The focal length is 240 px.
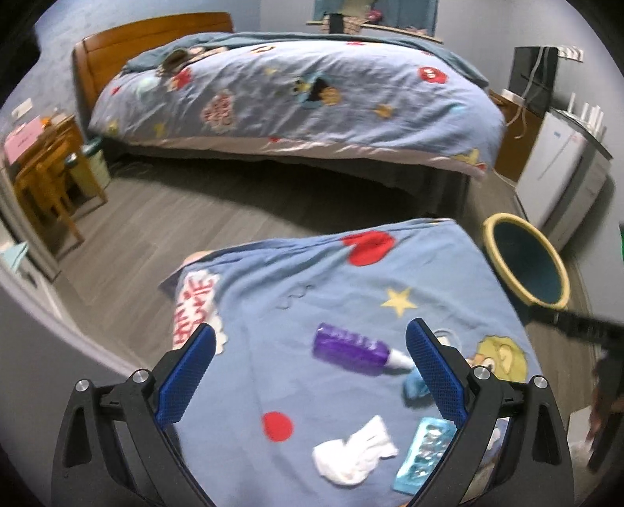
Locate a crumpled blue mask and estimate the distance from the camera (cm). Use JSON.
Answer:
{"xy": [416, 384], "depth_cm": 22.1}

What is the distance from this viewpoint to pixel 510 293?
31.4 centimetres

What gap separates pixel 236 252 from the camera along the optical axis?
354 mm

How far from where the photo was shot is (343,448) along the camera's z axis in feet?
0.623

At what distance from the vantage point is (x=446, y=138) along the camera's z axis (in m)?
0.412

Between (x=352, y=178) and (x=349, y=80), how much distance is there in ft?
1.503

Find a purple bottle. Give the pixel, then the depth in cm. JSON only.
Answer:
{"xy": [351, 349], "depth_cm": 25.3}

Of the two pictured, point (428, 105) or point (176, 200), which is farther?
point (176, 200)

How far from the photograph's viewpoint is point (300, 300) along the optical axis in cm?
32.1

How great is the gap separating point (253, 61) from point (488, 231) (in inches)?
30.88

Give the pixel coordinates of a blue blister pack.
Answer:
(423, 453)

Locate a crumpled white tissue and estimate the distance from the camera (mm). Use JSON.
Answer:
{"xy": [353, 449], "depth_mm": 188}

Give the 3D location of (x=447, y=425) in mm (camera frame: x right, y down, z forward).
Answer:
(158, 200, 196)

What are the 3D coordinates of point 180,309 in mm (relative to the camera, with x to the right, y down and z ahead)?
(-185, 78, 297)

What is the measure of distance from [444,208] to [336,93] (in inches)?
17.22

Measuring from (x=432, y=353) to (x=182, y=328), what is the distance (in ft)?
0.979

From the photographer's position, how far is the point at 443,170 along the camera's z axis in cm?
53.4

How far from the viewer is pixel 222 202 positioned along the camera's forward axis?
2.698 feet

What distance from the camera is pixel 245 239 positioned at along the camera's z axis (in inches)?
27.88

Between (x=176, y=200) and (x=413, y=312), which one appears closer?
(x=413, y=312)
